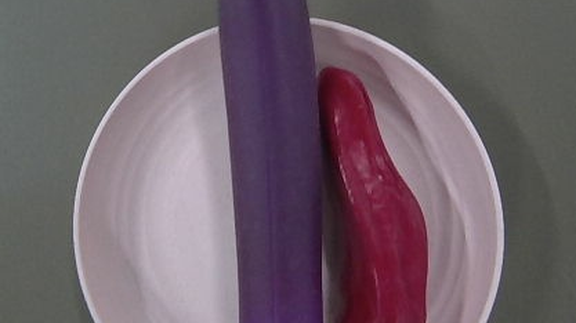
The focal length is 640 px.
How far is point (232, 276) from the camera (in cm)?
34.0
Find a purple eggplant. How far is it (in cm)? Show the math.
Location: (270, 75)
Opposite edges: (233, 178), (321, 173)
Size in pixels = √((321 - 233)² + (178 - 173)²) = 88 px
Physical size ≈ 3.9 cm
Distance = focal length × physical size / size in pixels = 640 × 3.9 / 88 = 28.4 cm
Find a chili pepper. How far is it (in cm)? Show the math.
Location: (383, 220)
Opposite edges: (344, 250), (427, 244)
Size in pixels = √((427 - 344)² + (250 - 244)²) = 83 px
Physical size ≈ 3.7 cm
Distance = focal length × physical size / size in pixels = 640 × 3.7 / 83 = 28.5 cm
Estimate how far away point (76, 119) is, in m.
0.361
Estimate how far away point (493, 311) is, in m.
0.322
